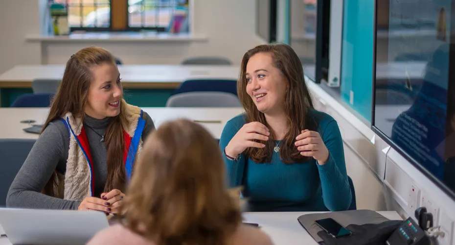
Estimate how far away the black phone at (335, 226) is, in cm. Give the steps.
Edges: (315, 221), (351, 233)
Actual span parallel to the image plane ≈ 11.6 cm
Span in the image = √((351 - 315)² + (233 - 221)²) = 38 px
Focal length ≈ 570 px
Depth = focal length × actual span / span in the image = 570 × 11.6 / 38 = 174.0 cm
